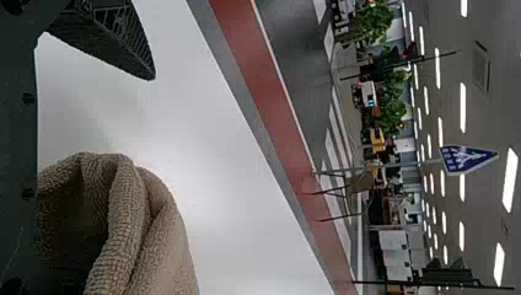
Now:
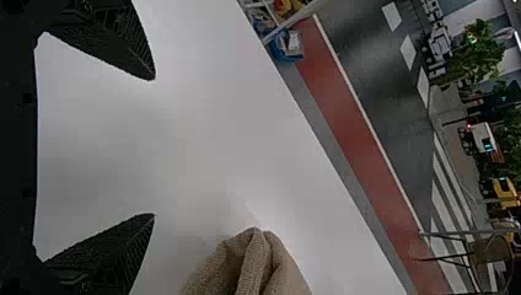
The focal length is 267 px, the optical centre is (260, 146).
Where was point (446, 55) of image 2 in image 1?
[350, 15]
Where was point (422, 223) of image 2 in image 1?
[315, 163]
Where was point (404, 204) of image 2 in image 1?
[303, 147]
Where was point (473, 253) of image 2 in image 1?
[349, 186]
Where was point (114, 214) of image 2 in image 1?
out of view
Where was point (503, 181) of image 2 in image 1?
[377, 131]
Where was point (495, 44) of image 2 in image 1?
[388, 12]
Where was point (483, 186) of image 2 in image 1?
[363, 134]
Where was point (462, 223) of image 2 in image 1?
[345, 162]
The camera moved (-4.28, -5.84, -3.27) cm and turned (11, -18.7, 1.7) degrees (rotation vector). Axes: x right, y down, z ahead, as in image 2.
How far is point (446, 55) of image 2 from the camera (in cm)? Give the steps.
Same point in image 1: (350, 15)
Lens distortion: small
Without the rotation = (350, 15) rotated by (-11, 18.7, -1.7) degrees = (447, 53)
Parallax in y = 53 − 55 = -2 px, too small to triangulate
Depth by eye ≈ 705.9 cm
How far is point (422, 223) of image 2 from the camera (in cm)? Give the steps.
Same point in image 1: (315, 163)
Lens distortion: small
Without the rotation = (315, 163) rotated by (-11, 18.7, -1.7) degrees = (422, 219)
Parallax in y = 219 − 223 = -4 px, too small to triangulate
Depth by eye ≈ 323.2 cm
